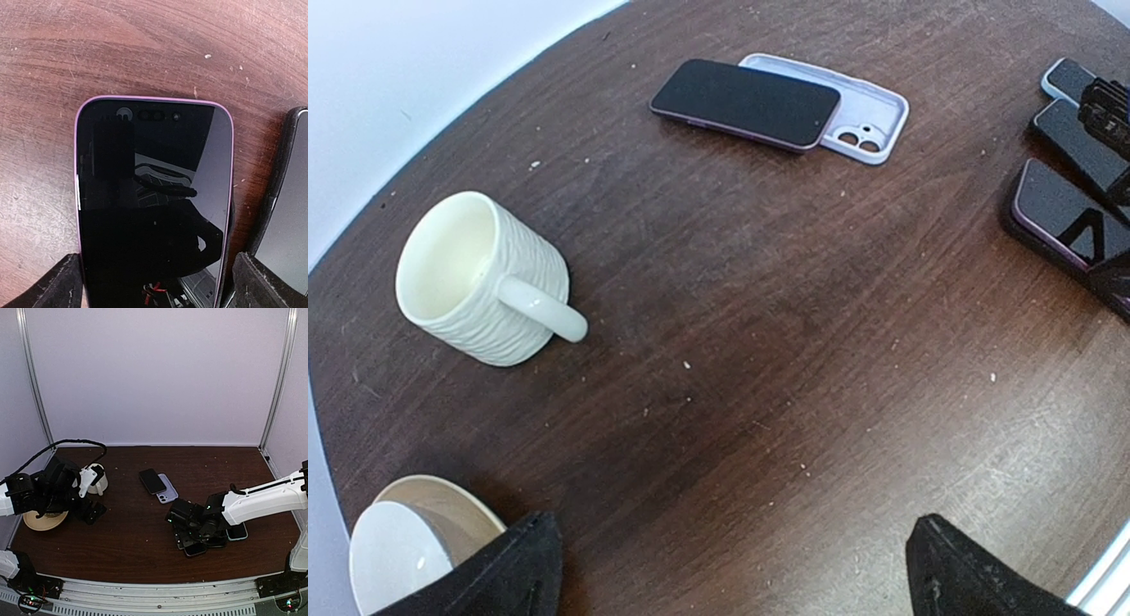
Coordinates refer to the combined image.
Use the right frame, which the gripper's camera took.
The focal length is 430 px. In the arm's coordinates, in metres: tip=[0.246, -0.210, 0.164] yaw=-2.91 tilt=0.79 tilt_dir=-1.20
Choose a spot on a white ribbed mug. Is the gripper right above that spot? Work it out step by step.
White ribbed mug: at (482, 278)
Spot straight below the gripper: (771, 504)
Offset right in the picture ~ -0.150 m
Offset up in the picture ~ 0.113 m
Picture right, in the arm's axes = (cos(yaw), sin(yaw)) = (cos(-2.91), sin(-2.91)) = (-0.973, -0.230)
Picture up, in the arm's axes = (-sin(yaw), cos(yaw)) = (0.230, -0.973)
Move = offset right * picture right + offset up * picture up = -0.150 * (-0.973, -0.230) + 0.113 * (0.230, -0.973) = (0.172, -0.075) m
New position = tip + move = (0.246, -0.210) + (0.172, -0.075) = (0.418, -0.285) m
Distance to move = sqrt(0.172**2 + (-0.075)**2) = 0.188 m
Lined up (within 0.02 m)? 0.188 >= 0.02, so no
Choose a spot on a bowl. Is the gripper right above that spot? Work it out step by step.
Bowl: at (406, 552)
Spot straight below the gripper: (771, 504)
Offset right in the picture ~ -0.218 m
Offset up in the picture ~ -0.051 m
Picture right, in the arm's axes = (cos(yaw), sin(yaw)) = (cos(-2.91), sin(-2.91)) = (-0.973, -0.230)
Picture up, in the arm's axes = (-sin(yaw), cos(yaw)) = (0.230, -0.973)
Move = offset right * picture right + offset up * picture up = -0.218 * (-0.973, -0.230) + (-0.051) * (0.230, -0.973) = (0.200, 0.100) m
New position = tip + move = (0.246, -0.210) + (0.200, 0.100) = (0.446, -0.110) m
Distance to move = sqrt(0.200**2 + 0.100**2) = 0.224 m
Lined up (within 0.02 m)? 0.224 >= 0.02, so no
